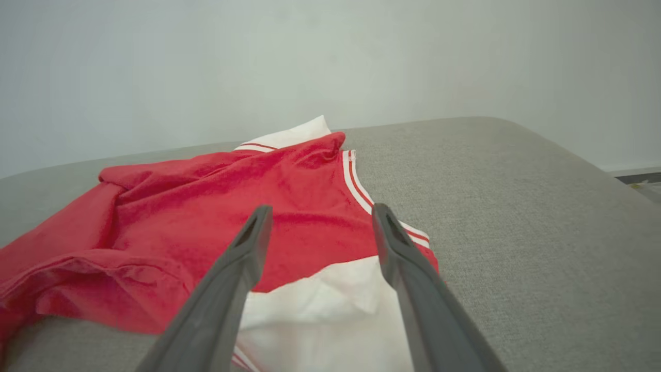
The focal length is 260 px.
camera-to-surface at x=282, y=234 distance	22 centimeters
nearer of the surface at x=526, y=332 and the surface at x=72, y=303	the surface at x=526, y=332
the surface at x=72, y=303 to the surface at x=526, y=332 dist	31 centimeters
